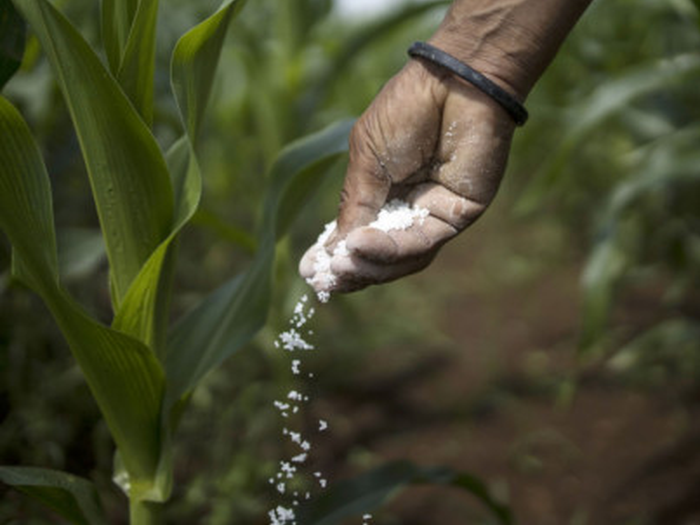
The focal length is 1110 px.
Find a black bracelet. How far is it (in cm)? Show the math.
Location: (471, 79)
Opposite edges: (416, 42), (528, 115)
Size in the image = √((528 − 416)² + (115 − 42)²) = 134 px
Actual size ≈ 7.2 cm
Distance from the camera = focal length × actual size / size in the image = 1110 × 7.2 / 134 = 59.6 cm
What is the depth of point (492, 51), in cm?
59.5
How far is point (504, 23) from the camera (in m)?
0.59
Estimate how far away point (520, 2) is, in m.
0.59
